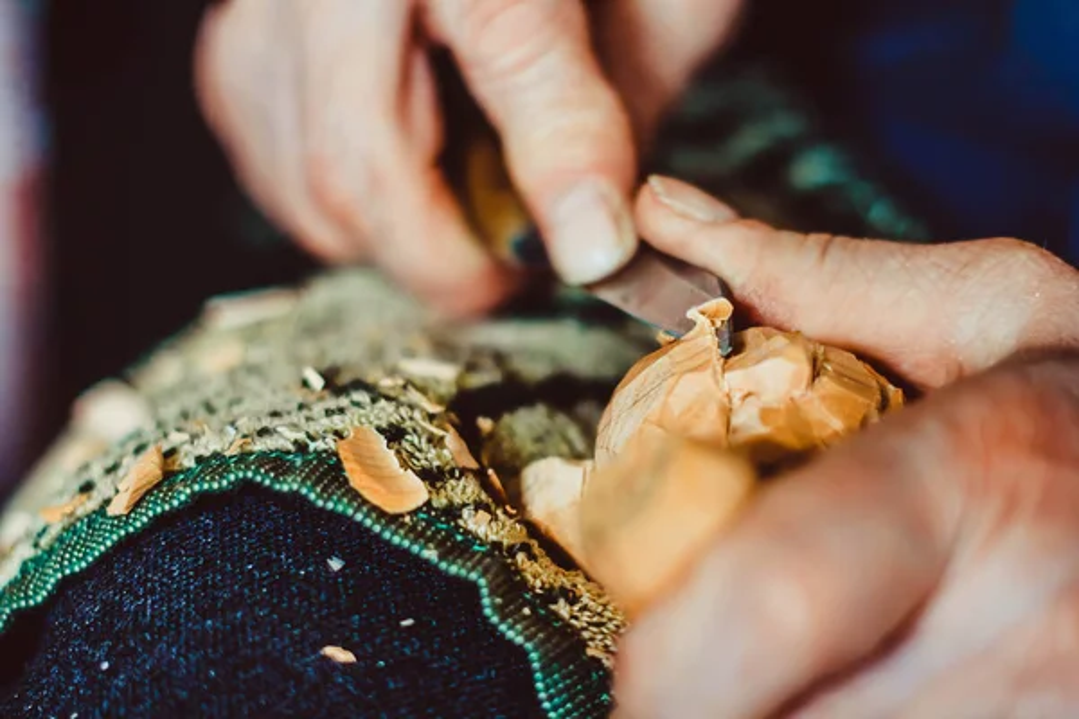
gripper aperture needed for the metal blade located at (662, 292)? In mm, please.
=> 10
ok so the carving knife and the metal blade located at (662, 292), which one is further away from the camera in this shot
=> carving knife
